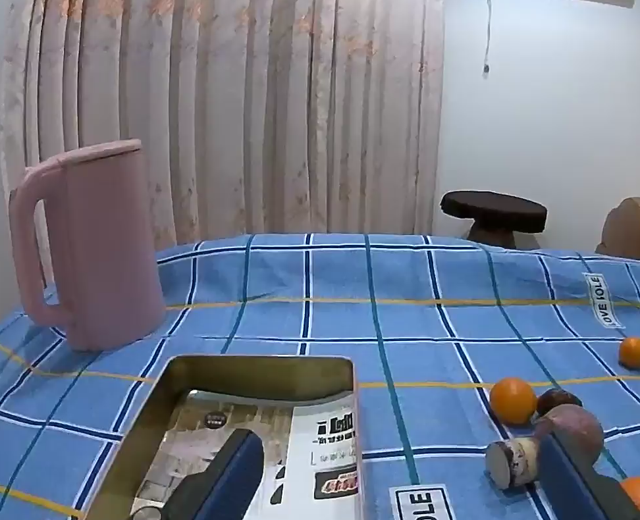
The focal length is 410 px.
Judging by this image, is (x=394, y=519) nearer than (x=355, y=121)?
Yes

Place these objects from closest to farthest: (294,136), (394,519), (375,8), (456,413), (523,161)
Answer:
(394,519)
(456,413)
(294,136)
(375,8)
(523,161)

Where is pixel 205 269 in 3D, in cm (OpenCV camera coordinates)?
(-15.2, 0.9, 52.5)

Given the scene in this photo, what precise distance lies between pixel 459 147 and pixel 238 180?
179.7cm

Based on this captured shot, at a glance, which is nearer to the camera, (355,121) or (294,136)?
(294,136)

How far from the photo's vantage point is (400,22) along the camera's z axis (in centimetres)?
194.8

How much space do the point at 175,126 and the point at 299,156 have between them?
0.530 meters

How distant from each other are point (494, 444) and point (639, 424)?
0.528ft

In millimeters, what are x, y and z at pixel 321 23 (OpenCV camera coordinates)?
(-39, -968, 1452)

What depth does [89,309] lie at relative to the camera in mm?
387

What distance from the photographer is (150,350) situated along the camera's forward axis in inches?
15.75

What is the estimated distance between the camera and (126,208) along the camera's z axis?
397mm

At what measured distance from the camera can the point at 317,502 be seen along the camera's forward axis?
0.710 ft

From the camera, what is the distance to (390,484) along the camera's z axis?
22.7 centimetres

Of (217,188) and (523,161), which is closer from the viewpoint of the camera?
(217,188)

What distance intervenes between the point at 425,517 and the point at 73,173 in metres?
0.422

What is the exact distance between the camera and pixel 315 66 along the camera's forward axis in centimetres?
150.8

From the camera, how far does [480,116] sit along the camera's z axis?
8.057 ft

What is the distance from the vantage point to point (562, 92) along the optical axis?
2.106 meters

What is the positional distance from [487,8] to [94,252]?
280.5 cm

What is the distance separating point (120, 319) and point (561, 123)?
265.3cm

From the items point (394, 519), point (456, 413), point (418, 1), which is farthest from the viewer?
point (418, 1)

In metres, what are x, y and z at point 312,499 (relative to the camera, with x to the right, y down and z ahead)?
(-0.010, 0.145, 0.218)
